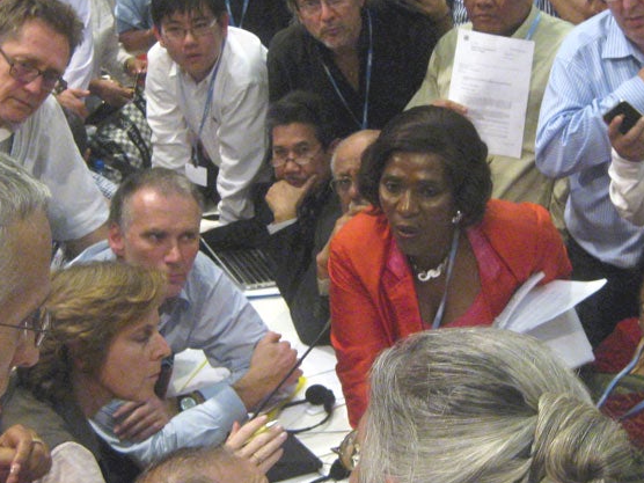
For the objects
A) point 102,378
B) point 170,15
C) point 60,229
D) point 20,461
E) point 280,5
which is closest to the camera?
point 20,461

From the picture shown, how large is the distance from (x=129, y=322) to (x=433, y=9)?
181 centimetres

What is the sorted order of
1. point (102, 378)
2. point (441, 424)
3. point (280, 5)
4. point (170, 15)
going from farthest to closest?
point (280, 5)
point (170, 15)
point (102, 378)
point (441, 424)

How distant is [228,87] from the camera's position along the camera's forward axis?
3.81 meters

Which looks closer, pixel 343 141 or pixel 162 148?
pixel 343 141

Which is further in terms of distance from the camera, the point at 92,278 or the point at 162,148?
the point at 162,148

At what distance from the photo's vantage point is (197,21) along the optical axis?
3726 millimetres

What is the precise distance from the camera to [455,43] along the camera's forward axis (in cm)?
326

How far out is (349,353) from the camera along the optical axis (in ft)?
8.30

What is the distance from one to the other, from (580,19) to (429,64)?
740 mm

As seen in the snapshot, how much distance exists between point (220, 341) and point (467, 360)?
1627 mm

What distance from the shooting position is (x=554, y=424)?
117cm

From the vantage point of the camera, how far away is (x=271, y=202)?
3.56 m

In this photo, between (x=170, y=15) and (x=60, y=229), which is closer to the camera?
(x=60, y=229)

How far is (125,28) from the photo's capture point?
4.82 meters

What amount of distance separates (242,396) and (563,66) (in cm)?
117

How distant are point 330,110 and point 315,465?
53.9 inches

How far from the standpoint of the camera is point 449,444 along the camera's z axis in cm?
119

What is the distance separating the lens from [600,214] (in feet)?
9.83

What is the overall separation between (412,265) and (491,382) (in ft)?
4.35

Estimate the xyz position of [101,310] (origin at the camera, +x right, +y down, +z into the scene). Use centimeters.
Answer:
(-39, 12, 217)

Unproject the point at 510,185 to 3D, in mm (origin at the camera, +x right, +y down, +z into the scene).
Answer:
(497, -147, 3145)

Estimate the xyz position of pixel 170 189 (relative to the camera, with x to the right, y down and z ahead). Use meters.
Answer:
(-0.33, -0.11, 2.63)
